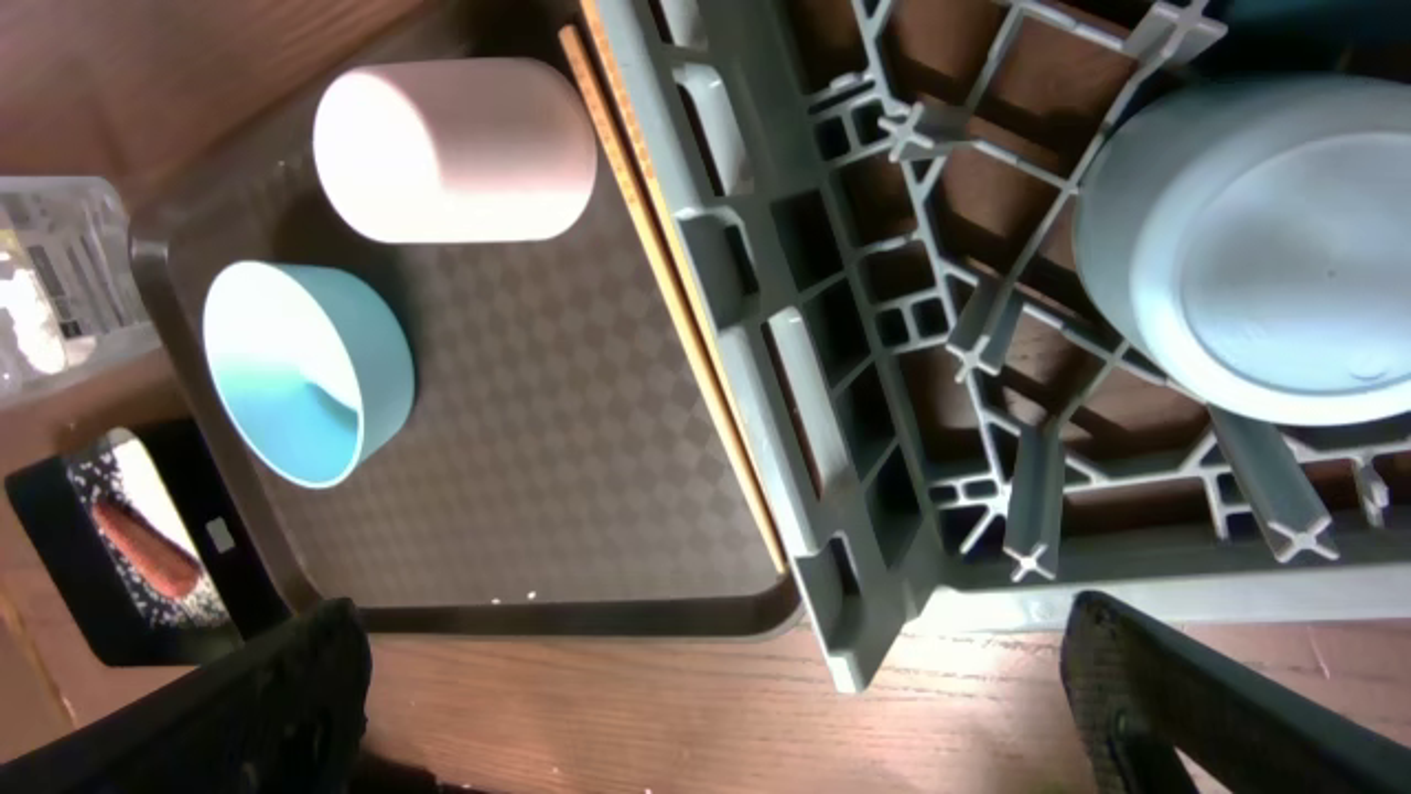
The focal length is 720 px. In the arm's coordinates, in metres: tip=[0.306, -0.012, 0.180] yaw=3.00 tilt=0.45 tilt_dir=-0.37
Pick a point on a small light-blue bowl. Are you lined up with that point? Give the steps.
Small light-blue bowl: pixel (300, 331)
Going straight down, the gripper lands at: (922, 347)
Offset right in the picture ≈ -0.336 m
Offset up in the picture ≈ -0.034 m (measured in the arm's xy plane; from this camera angle, the point appears above the landing spot)
Picture right, in the arm's axes = (cos(yaw), sin(yaw)) = (cos(3.00), sin(3.00)) = (-0.990, 0.141)
Picture up, in the arm's axes = (-sin(yaw), cos(yaw)) = (-0.141, -0.990)
Move = offset right · picture right + offset up · picture up = -0.336 · (-0.990, 0.141) + (-0.034) · (-0.141, -0.990) = (0.337, -0.014) m
Goal = tip + move = (0.306, -0.012) + (0.337, -0.014) = (0.643, -0.026) m
Length of the move = √(0.337² + (-0.014)²) = 0.337 m
Lined up (within 0.02 m)? 0.337 ≥ 0.02, so no
